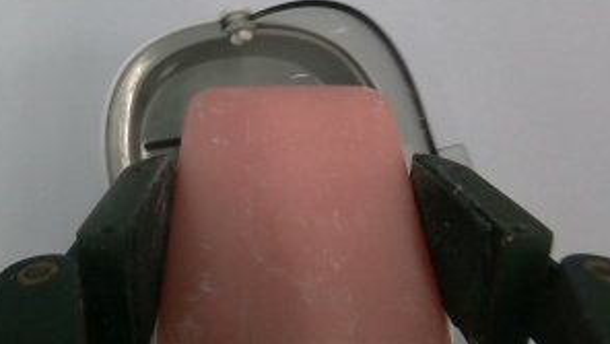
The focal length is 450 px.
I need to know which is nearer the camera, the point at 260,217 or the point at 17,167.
point at 260,217
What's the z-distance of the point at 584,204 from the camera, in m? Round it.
0.18
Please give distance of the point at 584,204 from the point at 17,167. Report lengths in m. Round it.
0.21
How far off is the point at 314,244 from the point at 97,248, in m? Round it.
0.04
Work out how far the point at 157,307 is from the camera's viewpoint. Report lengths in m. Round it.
0.08
